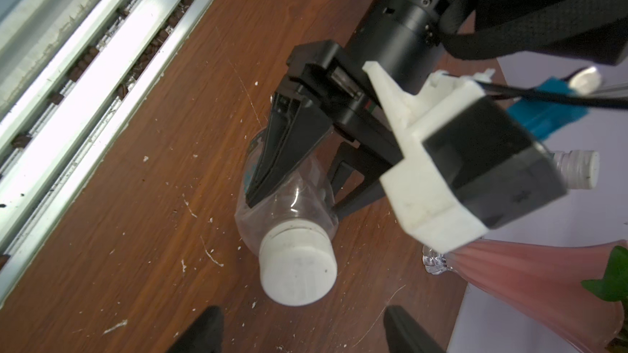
Q: Compared with the pink vase located at <531, 276>, does the white cap located at <295, 255> need the focus ring turned more toward infinity?
A: No.
Q: Turn the picture a full 360 degrees. Is the pink vase located at <531, 276> now to the left or right of the white cap located at <295, 255>?
A: Right.
Q: After the wrist spins the camera half a turn around its viewing axis, where would the white cap located at <295, 255> be relative to the pink vase located at <531, 276>: right or left?
A: Right.
Q: Suppose a depth sensor's output is colored so far things are bright and near things are dark. Which of the pink vase located at <531, 276> or the white cap located at <295, 255> shows up brighter?
A: The pink vase.
